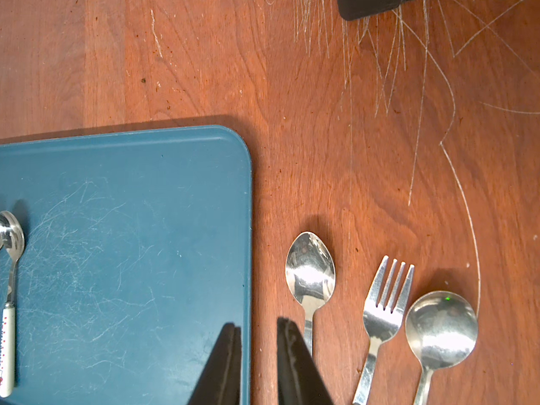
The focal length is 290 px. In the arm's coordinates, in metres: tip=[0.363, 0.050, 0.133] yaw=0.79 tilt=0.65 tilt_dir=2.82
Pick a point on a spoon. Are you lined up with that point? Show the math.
Spoon: at (310, 265)
Where the gripper would land if it went straight down: (265, 341)
Error right in the picture ≈ -0.004 m
Error up in the picture ≈ 0.006 m
Picture right, in the arm's axes = (cos(yaw), sin(yaw)) = (cos(0.79), sin(0.79)) = (0.704, 0.710)
Picture up, in the arm's axes = (-sin(yaw), cos(yaw)) = (-0.710, 0.704)
Move = error right × picture right + error up × picture up = -0.004 × (0.704, 0.710) + 0.006 × (-0.710, 0.704) = (-0.007, 0.001) m
Goal = tip + move = (0.363, 0.050) + (-0.007, 0.001) = (0.356, 0.051) m
Length of the move = √((-0.007)² + 0.001²) = 0.007 m
Lined up (within 0.02 m)? 0.007 < 0.02, so yes
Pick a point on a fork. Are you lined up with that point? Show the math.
Fork: at (384, 313)
Where the gripper would land if it went straight down: (265, 341)
Error right in the picture ≈ 0.042 m
Error up in the picture ≈ -0.021 m (as if seen from straight overhead; perspective puts the point's pixel above the landing spot)
Picture right, in the arm's axes = (cos(yaw), sin(yaw)) = (cos(0.79), sin(0.79)) = (0.704, 0.710)
Picture up, in the arm's axes = (-sin(yaw), cos(yaw)) = (-0.710, 0.704)
Move = error right × picture right + error up × picture up = 0.042 × (0.704, 0.710) + (-0.021) × (-0.710, 0.704) = (0.044, 0.015) m
Goal = tip + move = (0.363, 0.050) + (0.044, 0.015) = (0.407, 0.065) m
Length of the move = √(0.044² + 0.015²) = 0.046 m
Lined up (within 0.02 m)? 0.046 ≥ 0.02, so no
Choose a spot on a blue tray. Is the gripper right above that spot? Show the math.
Blue tray: at (131, 207)
Where the gripper would land if it went straight down: (265, 341)
Error right in the picture ≈ -0.173 m
Error up in the picture ≈ 0.044 m
Picture right, in the arm's axes = (cos(yaw), sin(yaw)) = (cos(0.79), sin(0.79)) = (0.704, 0.710)
Picture up, in the arm's axes = (-sin(yaw), cos(yaw)) = (-0.710, 0.704)
Move = error right × picture right + error up × picture up = -0.173 × (0.704, 0.710) + 0.044 × (-0.710, 0.704) = (-0.153, -0.092) m
Goal = tip + move = (0.363, 0.050) + (-0.153, -0.092) = (0.210, -0.042) m
Length of the move = √((-0.153)² + (-0.092)²) = 0.179 m
Lined up (within 0.02 m)? 0.179 ≥ 0.02, so no
